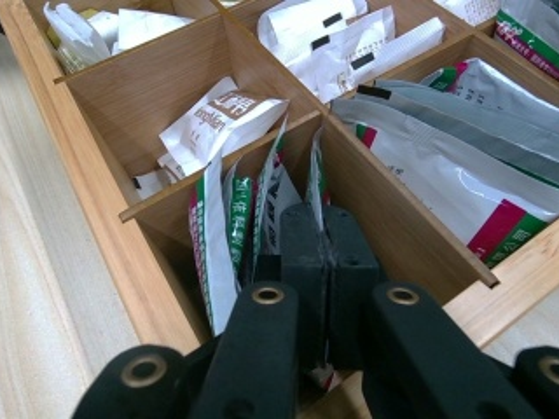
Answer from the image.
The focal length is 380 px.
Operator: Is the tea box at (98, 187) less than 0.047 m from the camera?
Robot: No
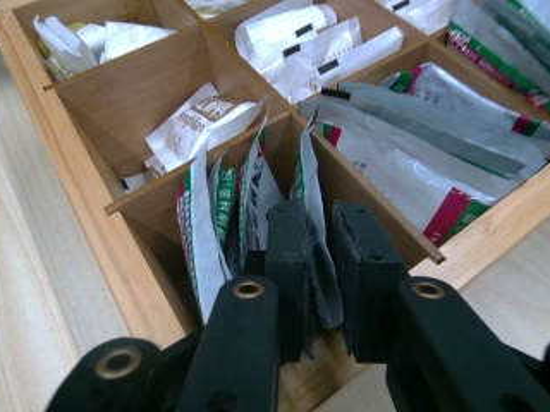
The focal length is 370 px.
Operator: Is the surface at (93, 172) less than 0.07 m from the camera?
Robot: No
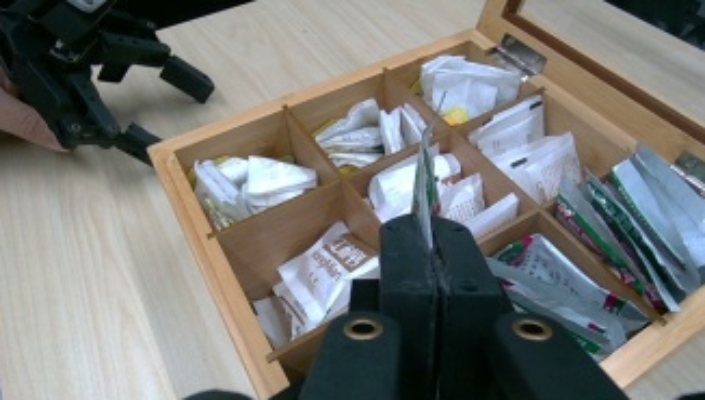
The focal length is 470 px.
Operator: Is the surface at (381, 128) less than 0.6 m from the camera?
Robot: Yes
